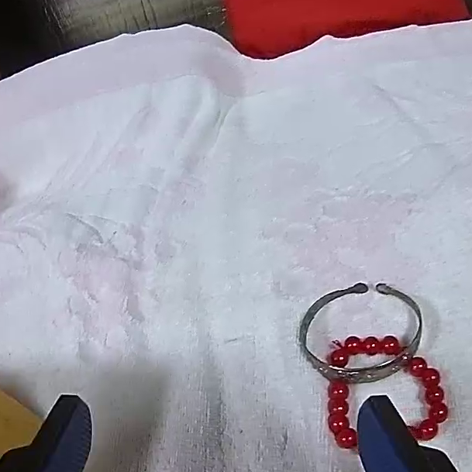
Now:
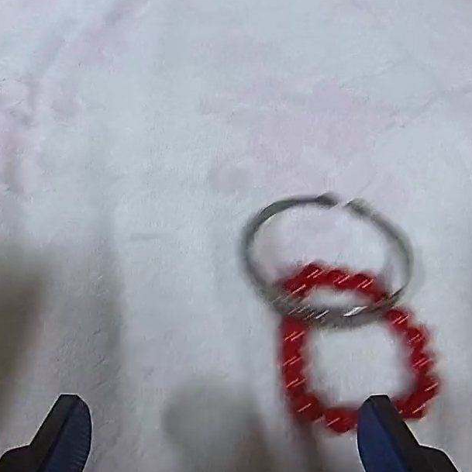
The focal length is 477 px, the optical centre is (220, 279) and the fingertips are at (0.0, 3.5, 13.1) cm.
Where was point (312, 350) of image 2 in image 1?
[351, 400]
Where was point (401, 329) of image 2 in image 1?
[418, 374]
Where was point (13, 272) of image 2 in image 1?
[143, 377]
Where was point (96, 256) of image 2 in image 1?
[200, 357]
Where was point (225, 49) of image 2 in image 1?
[277, 176]
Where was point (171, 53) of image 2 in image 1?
[237, 188]
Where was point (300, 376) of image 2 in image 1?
[342, 420]
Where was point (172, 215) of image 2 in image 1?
[250, 321]
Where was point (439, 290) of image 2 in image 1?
[449, 339]
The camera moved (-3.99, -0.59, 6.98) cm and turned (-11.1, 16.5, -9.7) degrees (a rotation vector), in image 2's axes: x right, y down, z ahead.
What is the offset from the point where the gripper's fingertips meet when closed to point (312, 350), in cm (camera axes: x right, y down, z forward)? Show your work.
Same point in image 1: (351, 400)
Lens distortion: small
Without the rotation = (351, 400) rotated by (11.1, -16.5, 9.7) degrees = (196, 310)
Disparity in x = 196 − 312 = -116 px
Pixels from centre = 196 − 220 = -24 px
Depth = (focal length × move right − pixels from centre × move ahead) ÷ disparity = (477 × (-3.99) − (-24) × 6.98) ÷ (-116) = (-1903.23 − (-167.52)) ÷ (-116) = -1735.71 ÷ (-116) = 15.0 cm
Right of the camera = (x − centre x) × depth ÷ focal length = (312 − 220) × 15.0 ÷ 477 = 2.9 cm
Down from the camera = (y − centre y) × depth ÷ focal length = (350 − 279) × 15.0 ÷ 477 = 2.2 cm
Offset = (right, down, depth) − fingertips = (2.9, 2.2, 15.0) − (0.0, 3.5, 13.1) = (2.9, -1.3, 1.9) cm
Would closing now pinch that exact spot? no
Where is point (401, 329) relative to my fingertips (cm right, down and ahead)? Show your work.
Same point in image 1: (418, 374)
Lens distortion: noticeable, but triangulation still works here
Without the rotation = (418, 374) rotated by (11.1, -16.5, 9.7) degrees = (259, 295)
Disparity in x = 259 − 401 = -142 px
Pixels from centre = 259 − 220 = 39 px
Depth = (focal length × move right − pixels from centre × move ahead) ÷ disparity = (477 × (-3.99) − 39 × 6.98) ÷ (-142) = (-1903.23 − 272.22) ÷ (-142) = -2175.45 ÷ (-142) = 15.3 cm
Right of the camera ≈ 6.1 cm
Down from the camera ≈ 1.7 cm
Offset = (right, down, depth) − fingertips = (6.1, 1.7, 15.3) − (0.0, 3.5, 13.1) = (6.1, -1.8, 2.2) cm
Would closing now pinch that exact spot? no
